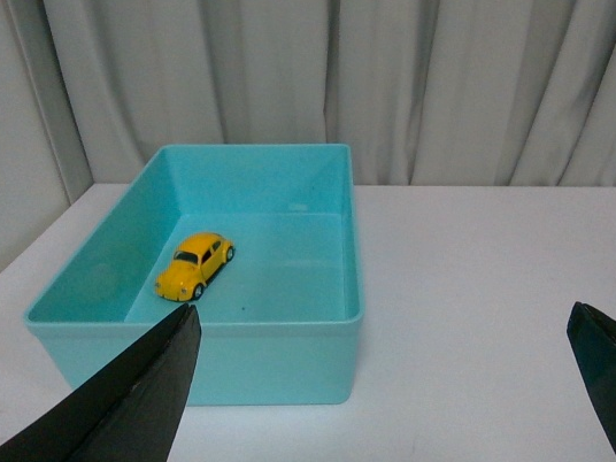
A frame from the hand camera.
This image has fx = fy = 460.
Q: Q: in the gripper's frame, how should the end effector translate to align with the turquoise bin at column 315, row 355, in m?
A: left 0.024, then down 0.187
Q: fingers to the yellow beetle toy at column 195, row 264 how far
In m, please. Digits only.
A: 0.386
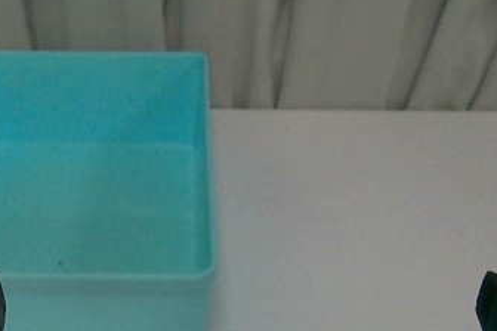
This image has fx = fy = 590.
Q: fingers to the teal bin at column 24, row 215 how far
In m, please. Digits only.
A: 0.447
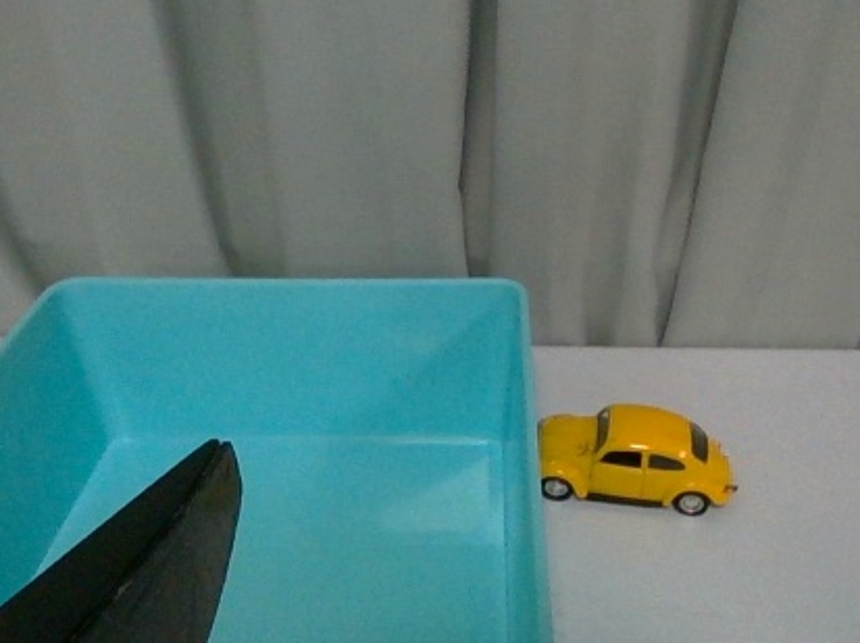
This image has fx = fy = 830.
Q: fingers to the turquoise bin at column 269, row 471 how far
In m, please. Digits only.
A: 0.377
